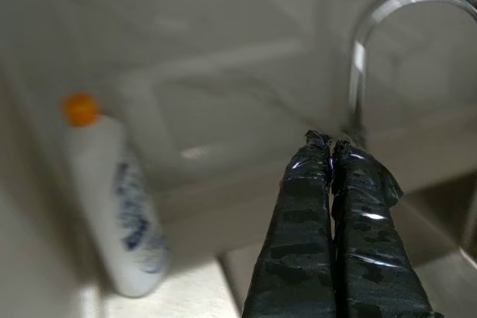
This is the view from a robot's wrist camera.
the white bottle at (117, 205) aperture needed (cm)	7.1
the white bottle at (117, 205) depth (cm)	48.6
